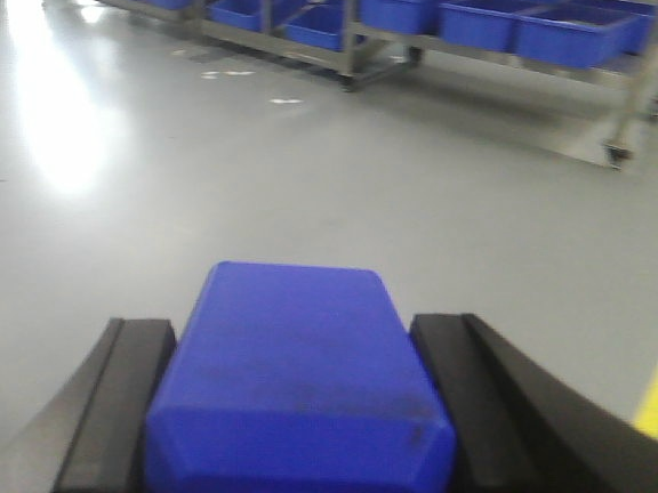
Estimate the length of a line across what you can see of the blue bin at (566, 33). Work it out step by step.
Physical size ≈ 47.3 cm
Endpoints: (519, 24), (623, 44)
Size in the image = √((623 - 519)² + (44 - 24)²) = 106 px
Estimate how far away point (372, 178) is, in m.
2.325
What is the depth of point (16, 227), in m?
2.011
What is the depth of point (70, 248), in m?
1.904
